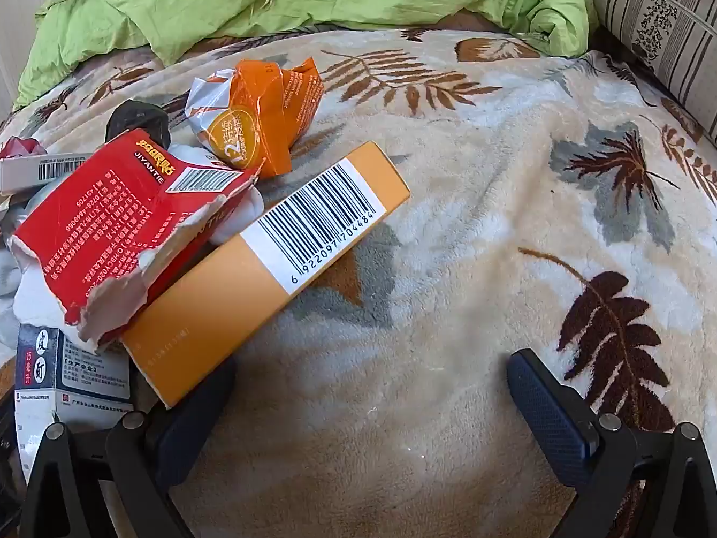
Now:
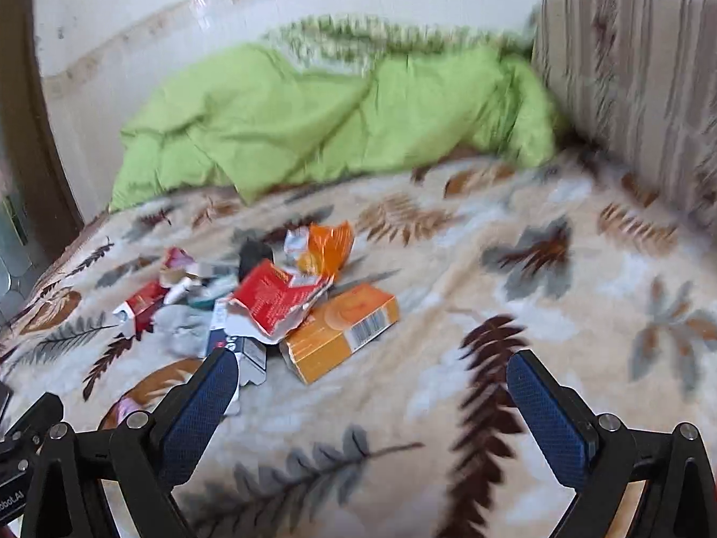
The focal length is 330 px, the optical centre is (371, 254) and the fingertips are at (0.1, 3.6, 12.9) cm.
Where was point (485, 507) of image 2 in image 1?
out of view
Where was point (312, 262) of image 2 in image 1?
[234, 132]
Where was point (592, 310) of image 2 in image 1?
[704, 277]
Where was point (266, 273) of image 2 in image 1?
[118, 164]
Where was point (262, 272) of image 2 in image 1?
[109, 160]
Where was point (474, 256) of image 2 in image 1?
[545, 148]
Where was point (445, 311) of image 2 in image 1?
[519, 253]
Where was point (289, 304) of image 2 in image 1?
[149, 239]
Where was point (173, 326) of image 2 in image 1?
out of view
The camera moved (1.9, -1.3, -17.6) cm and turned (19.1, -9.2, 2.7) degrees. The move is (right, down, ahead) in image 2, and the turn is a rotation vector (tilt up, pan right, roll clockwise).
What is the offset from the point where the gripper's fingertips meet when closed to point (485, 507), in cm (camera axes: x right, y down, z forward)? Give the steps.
Same point in image 1: out of view, so can't triangulate
Depth: about 14.1 cm
Right of the camera: about 6.6 cm
Down from the camera: about 14.7 cm
Offset = (right, down, depth) - fingertips = (6.6, 14.7, 14.1) - (0.1, 3.6, 12.9) = (6.5, 11.1, 1.2) cm
Is that point where the fingertips would close? no
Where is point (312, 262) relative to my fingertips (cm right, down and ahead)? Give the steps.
Same point in image 1: (234, 132)
Lens distortion: too large to triangulate
Depth: about 33.4 cm
Right of the camera = (x - centre x) * depth / focal length = (312 - 371) * 33.4 / 330 = -6.0 cm
Down from the camera = (y - centre y) * depth / focal length = (262 - 254) * 33.4 / 330 = 0.8 cm
Offset = (right, down, depth) - fingertips = (-6.0, 0.8, 33.4) - (0.1, 3.6, 12.9) = (-6.1, -2.8, 20.5) cm
Is that point where the fingertips would close? no
